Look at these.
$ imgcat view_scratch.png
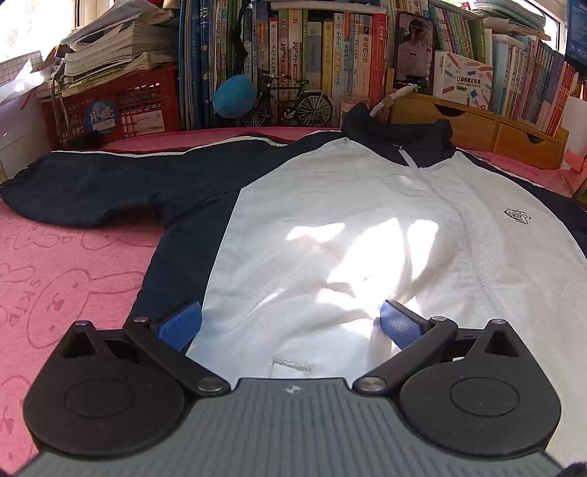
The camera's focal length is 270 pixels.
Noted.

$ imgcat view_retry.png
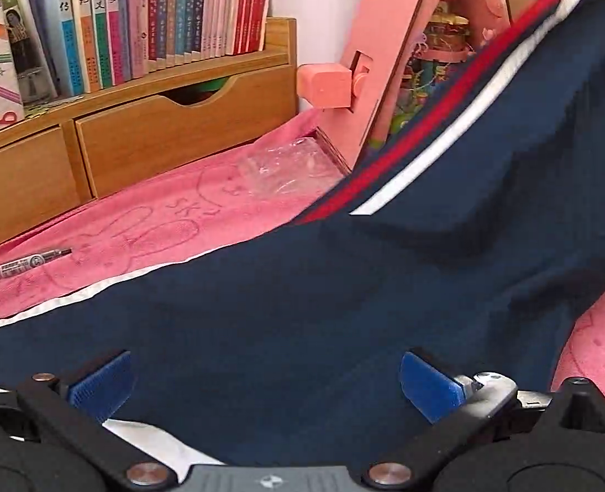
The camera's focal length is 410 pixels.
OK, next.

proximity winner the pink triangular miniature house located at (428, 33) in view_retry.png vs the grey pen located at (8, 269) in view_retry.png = The grey pen.
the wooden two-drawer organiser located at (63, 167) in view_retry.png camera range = 27 cm.
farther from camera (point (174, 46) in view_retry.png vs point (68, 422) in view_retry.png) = Point (174, 46) in view_retry.png.
